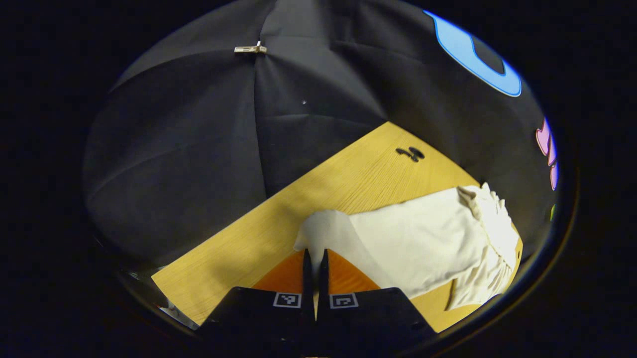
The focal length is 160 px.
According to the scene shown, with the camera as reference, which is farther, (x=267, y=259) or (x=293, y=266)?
(x=267, y=259)

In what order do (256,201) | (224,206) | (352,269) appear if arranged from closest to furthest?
(352,269), (224,206), (256,201)

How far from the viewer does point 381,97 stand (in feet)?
1.410

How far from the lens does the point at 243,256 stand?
0.466ft

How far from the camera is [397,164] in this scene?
1.039 feet

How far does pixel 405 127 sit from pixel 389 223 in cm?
44.5

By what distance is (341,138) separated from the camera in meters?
0.558

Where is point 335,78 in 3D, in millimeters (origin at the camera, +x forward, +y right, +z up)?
(400, 52, 372)

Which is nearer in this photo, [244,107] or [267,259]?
[267,259]

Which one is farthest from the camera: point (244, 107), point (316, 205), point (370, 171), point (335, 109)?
point (335, 109)

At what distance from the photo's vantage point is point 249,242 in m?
0.156

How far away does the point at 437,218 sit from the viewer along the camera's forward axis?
22.2cm

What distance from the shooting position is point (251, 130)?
18.51 inches

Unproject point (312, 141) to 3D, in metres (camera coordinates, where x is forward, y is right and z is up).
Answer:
(0.558, -0.021, 0.168)

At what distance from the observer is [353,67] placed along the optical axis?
1.202 feet

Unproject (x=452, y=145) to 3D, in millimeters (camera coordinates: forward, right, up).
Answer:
(376, 444, 139)

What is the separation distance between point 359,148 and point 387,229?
208mm

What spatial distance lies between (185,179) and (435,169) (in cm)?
73.9

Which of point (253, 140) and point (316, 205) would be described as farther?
point (253, 140)

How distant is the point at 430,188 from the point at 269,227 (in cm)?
31.5

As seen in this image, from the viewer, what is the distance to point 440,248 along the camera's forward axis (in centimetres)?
17.6

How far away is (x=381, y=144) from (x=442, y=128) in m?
0.253

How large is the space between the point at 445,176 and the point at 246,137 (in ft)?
2.025
